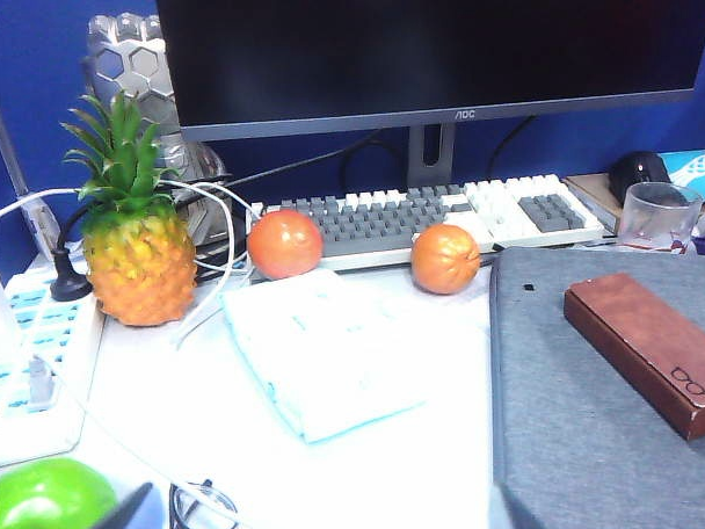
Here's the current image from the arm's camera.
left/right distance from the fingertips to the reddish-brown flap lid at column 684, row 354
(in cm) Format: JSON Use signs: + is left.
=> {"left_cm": -24.2}
